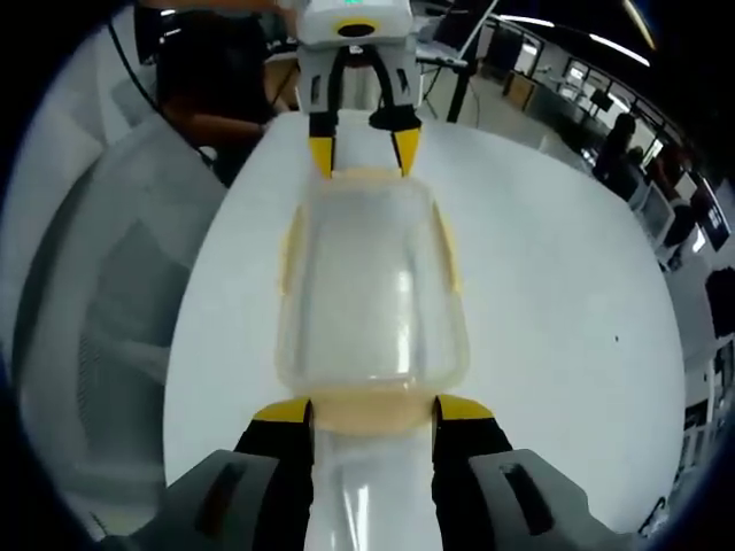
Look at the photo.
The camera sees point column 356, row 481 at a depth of 5.8 in.
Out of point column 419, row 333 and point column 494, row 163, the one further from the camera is point column 494, row 163.
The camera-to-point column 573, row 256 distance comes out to 11.4 in.
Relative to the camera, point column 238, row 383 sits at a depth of 6.9 in.
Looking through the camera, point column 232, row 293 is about 8.5 in away.
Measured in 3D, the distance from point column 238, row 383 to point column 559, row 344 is 13.4 in.
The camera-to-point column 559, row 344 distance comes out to 8.5 in.
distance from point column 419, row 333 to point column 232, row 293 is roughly 7.1 in
